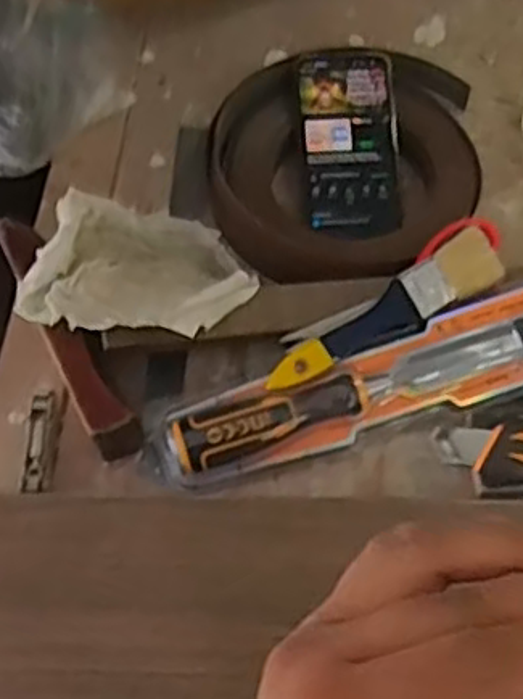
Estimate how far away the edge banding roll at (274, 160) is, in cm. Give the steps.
Edges: (205, 167), (481, 167)
Actual size ≈ 22.0 cm
Size in pixels = 481 − 205 = 276 px
Focal length ≈ 940 px
Distance = focal length × actual size / size in pixels = 940 × 22.0 / 276 = 74.9 cm
